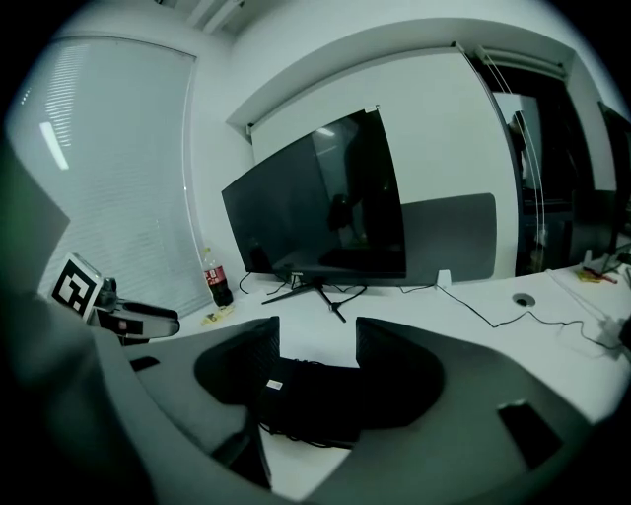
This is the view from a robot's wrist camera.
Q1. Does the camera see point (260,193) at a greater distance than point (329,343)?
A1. Yes.

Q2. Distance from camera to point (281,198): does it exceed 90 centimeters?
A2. No.

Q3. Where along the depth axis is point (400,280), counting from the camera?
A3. ~43.1 centimeters.

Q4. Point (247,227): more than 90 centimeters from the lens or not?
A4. No.

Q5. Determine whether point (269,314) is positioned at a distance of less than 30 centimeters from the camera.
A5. No.

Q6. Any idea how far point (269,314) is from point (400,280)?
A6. ~43.5 centimeters.

